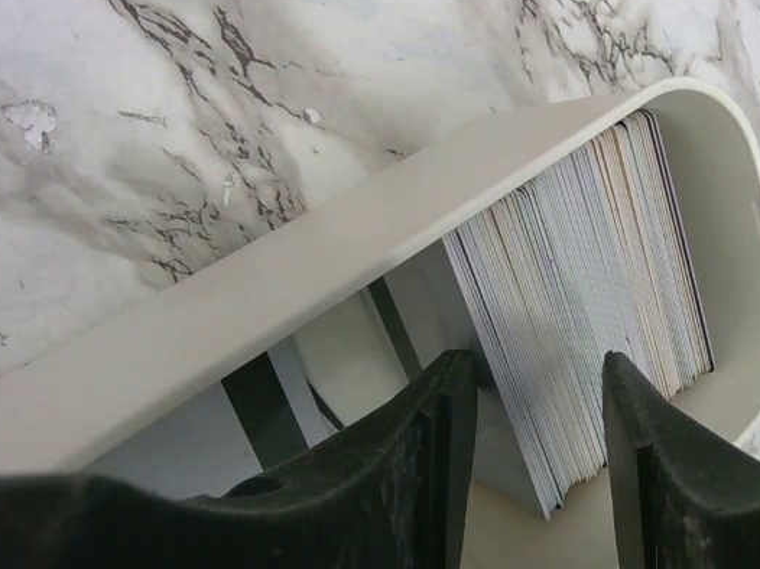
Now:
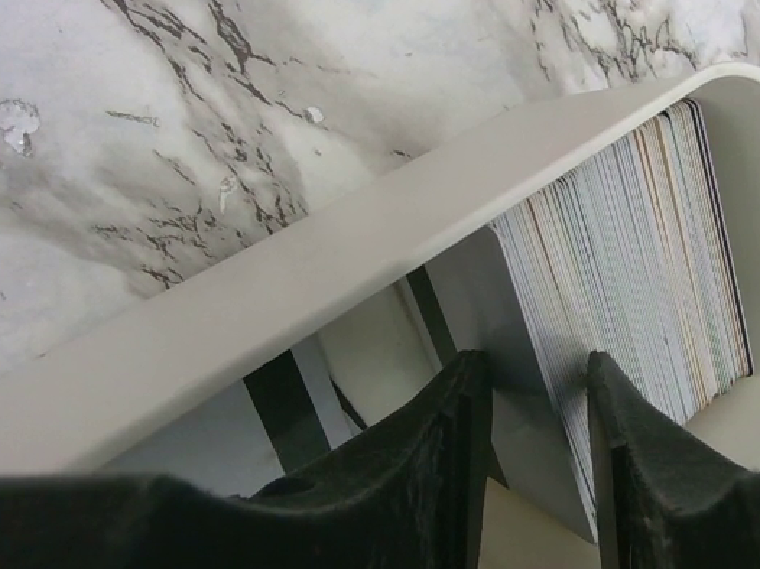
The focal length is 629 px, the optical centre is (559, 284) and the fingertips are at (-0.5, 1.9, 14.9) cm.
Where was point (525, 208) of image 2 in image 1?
[487, 216]
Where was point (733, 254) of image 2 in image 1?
[692, 259]
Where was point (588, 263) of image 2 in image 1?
[551, 268]
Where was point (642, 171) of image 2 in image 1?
[600, 178]
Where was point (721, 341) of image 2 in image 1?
[683, 340]
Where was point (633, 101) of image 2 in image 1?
[591, 113]
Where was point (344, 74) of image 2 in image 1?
[340, 77]
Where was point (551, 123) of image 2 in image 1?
[517, 132]
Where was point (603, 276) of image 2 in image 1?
[566, 280]
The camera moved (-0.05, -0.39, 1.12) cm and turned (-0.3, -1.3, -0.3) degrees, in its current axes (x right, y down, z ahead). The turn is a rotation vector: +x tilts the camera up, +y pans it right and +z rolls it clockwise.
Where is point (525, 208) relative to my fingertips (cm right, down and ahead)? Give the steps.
Match in image 1: (487, 216)
Lens distortion: too large to triangulate
Depth: about 13.6 cm
Right of the camera = (x - centre x) * depth / focal length = (525 - 559) * 13.6 / 629 = -0.7 cm
Down from the camera = (y - centre y) * depth / focal length = (208 - 284) * 13.6 / 629 = -1.6 cm
Offset = (right, down, depth) - fingertips = (-0.7, -1.6, 13.6) - (-0.5, 1.9, 14.9) = (-0.2, -3.5, -1.3) cm
Would the fingertips close on that exact spot? no
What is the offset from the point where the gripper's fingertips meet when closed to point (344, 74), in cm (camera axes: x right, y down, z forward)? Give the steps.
Match in image 1: (340, 77)
Lens distortion: small, but the point shifts too little to triangulate reliably
Depth: about 16.3 cm
Right of the camera = (x - centre x) * depth / focal length = (344 - 559) * 16.3 / 629 = -5.6 cm
Down from the camera = (y - centre y) * depth / focal length = (74 - 284) * 16.3 / 629 = -5.4 cm
Offset = (right, down, depth) - fingertips = (-5.6, -5.4, 16.3) - (-0.5, 1.9, 14.9) = (-5.1, -7.3, 1.4) cm
Would the fingertips close on that exact spot? no
